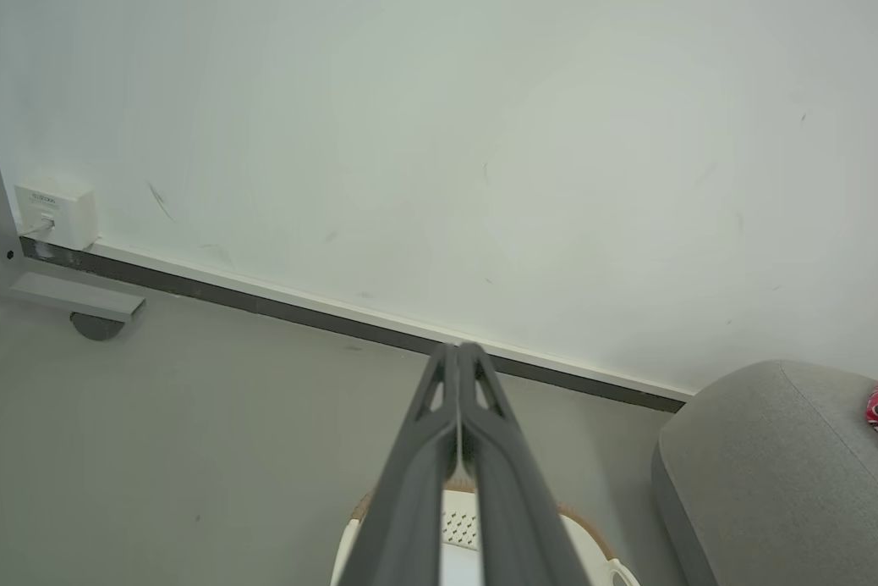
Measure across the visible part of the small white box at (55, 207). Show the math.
Physical span ≈ 10.4 cm
Edge pixels: (54, 177), (58, 246)
Apparent span = sqrt((58 - 54)^2 + (246 - 177)^2) = 69 px
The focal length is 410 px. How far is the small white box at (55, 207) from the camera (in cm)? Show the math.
Distance from the camera = focal length * physical span / apparent span = 410 * 10.4 / 69 = 61.8 cm
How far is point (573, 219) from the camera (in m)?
0.663
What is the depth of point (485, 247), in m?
0.692
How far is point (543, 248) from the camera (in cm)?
69.5
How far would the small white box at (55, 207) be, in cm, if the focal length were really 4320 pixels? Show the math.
Distance from the camera = focal length * physical span / apparent span = 4320 * 10.4 / 69 = 651.1 cm
